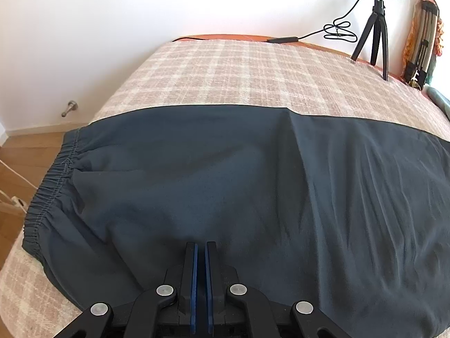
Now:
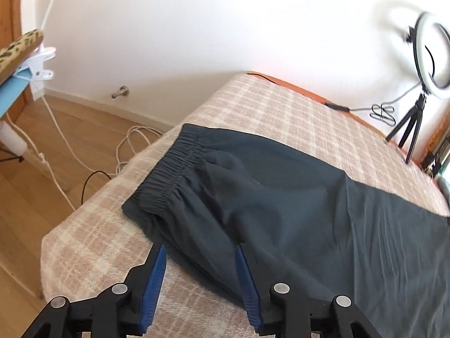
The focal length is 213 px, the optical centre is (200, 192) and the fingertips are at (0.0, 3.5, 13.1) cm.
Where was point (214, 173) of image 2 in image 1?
[81, 183]
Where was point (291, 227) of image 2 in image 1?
[194, 223]
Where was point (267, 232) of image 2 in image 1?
[155, 239]
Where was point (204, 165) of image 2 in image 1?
[72, 177]
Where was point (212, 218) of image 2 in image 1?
[80, 242]
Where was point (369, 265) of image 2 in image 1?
[347, 244]
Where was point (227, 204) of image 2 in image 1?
[94, 219]
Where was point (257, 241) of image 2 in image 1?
[138, 257]
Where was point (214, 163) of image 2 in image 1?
[85, 170]
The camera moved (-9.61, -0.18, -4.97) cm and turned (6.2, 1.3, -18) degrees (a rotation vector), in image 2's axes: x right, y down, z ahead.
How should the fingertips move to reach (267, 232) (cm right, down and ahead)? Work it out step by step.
Same point in image 1: (155, 239)
Lens distortion: small
With the camera's turn undone = (155, 239) rotated by (-6.2, -1.3, 18) degrees = (132, 246)
Parallax in x = 132 − 267 = -135 px
Pixels from centre = 132 − 200 = -68 px
Depth = (focal length × move right − pixels from centre × move ahead) ÷ parallax = (213 × (-9.61) − (-68) × (-4.97)) ÷ (-135) = (-2046.93 − 337.96) ÷ (-135) = -2384.89 ÷ (-135) = 17.7 cm
Right of the camera ≈ 5.8 cm
Down from the camera ≈ 3.4 cm
From the fingertips = (right, down, depth) − fingertips = (5.8, 3.4, 17.7) − (0.0, 3.5, 13.1) = (5.8, -0.1, 4.6) cm
Between the fingers? no
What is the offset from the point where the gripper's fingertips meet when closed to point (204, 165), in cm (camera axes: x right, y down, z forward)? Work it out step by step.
Same point in image 1: (72, 177)
Lens distortion: too large to triangulate
Depth ≈ 19.3 cm
Right of the camera = (x − centre x) × depth ÷ focal length = (204 − 200) × 19.3 ÷ 213 = 0.4 cm
Down from the camera = (y − centre y) × depth ÷ focal length = (165 − 192) × 19.3 ÷ 213 = -2.4 cm
From the fingertips = (right, down, depth) − fingertips = (0.4, -2.4, 19.3) − (0.0, 3.5, 13.1) = (0.4, -5.9, 6.2) cm
Between the fingers? no
